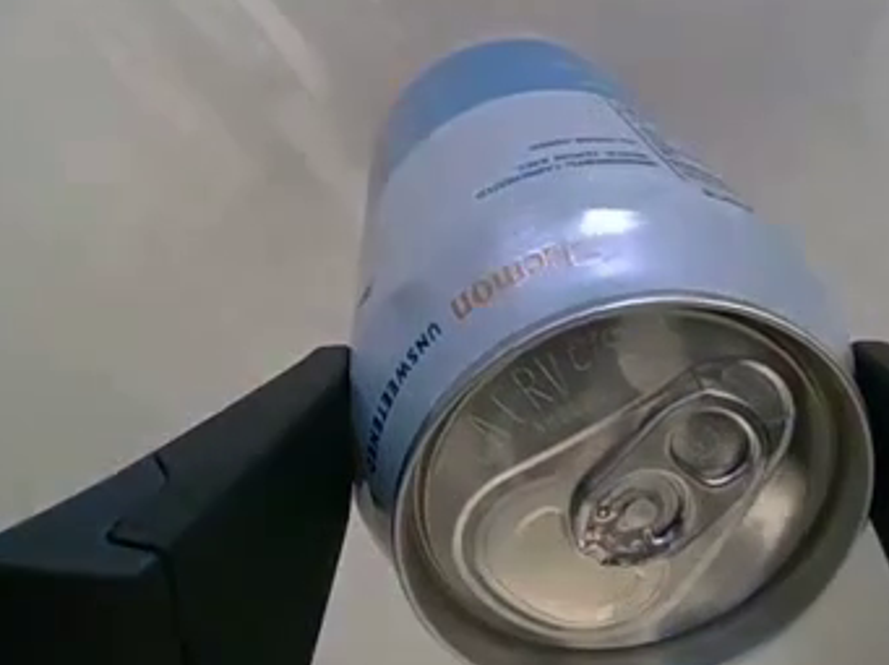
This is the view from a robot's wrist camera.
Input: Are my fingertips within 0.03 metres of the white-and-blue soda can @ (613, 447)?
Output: Yes.
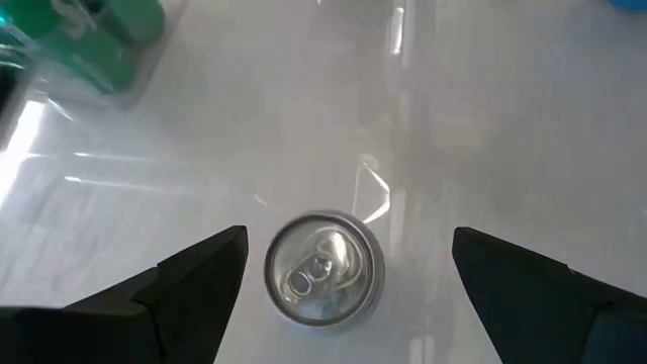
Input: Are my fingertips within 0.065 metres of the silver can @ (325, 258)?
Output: Yes.
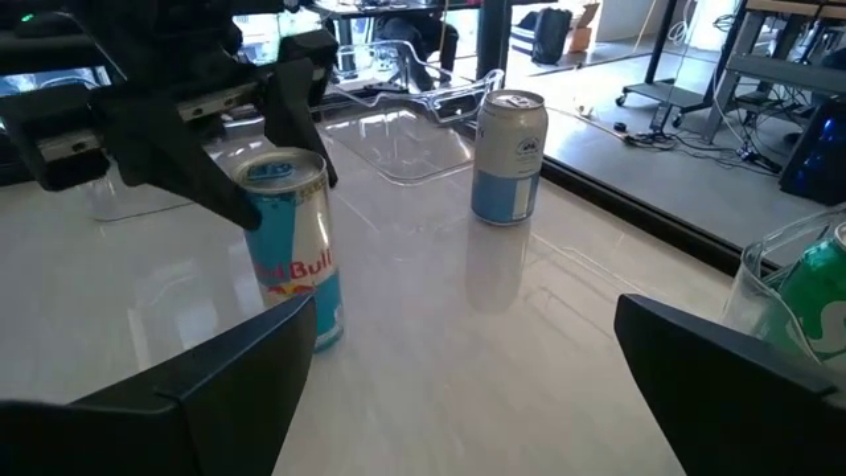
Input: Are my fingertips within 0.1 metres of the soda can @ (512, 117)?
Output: No.
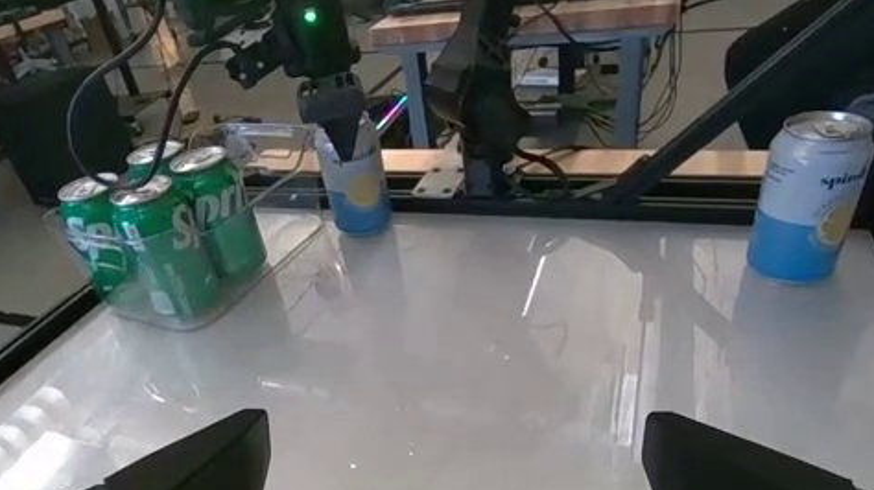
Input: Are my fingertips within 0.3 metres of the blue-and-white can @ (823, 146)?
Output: No.
